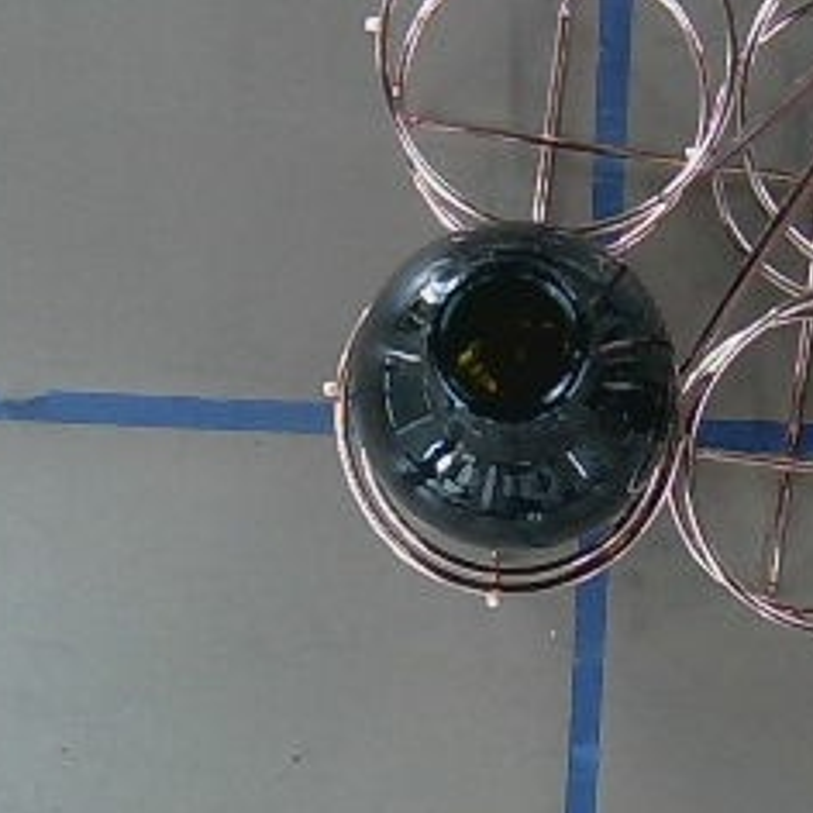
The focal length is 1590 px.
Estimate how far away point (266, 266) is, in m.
0.495
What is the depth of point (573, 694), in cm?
51.2
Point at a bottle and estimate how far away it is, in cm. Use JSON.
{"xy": [508, 370], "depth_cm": 25.0}
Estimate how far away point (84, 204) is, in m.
0.492
